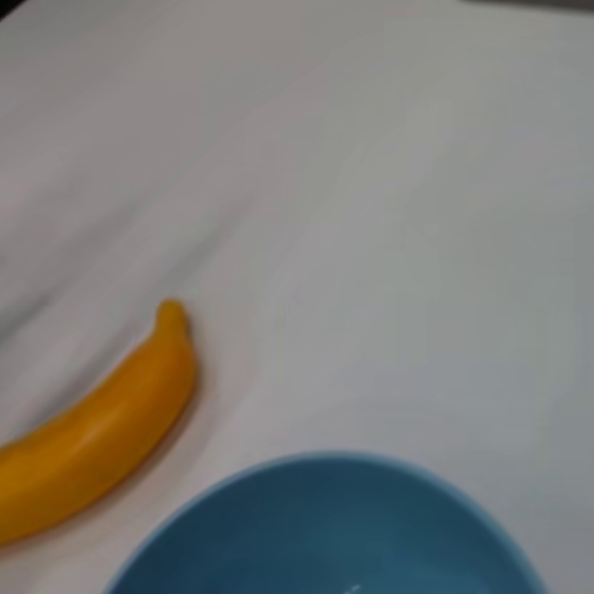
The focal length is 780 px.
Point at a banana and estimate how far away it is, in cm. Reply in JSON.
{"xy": [43, 477], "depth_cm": 33.1}
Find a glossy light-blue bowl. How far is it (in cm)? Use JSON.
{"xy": [325, 522], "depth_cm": 27.5}
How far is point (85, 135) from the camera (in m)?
0.564
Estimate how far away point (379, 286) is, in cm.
39.3
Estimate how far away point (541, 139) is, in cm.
43.4
